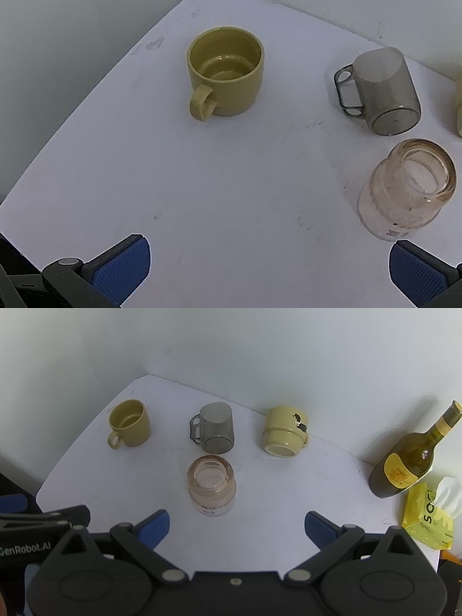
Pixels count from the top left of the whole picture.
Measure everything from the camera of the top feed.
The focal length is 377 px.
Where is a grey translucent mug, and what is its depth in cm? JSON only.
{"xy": [382, 92], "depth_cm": 41.9}
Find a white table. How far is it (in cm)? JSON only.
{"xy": [230, 199], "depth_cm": 39.9}
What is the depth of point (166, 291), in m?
0.343
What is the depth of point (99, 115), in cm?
44.2
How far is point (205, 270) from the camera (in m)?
0.357
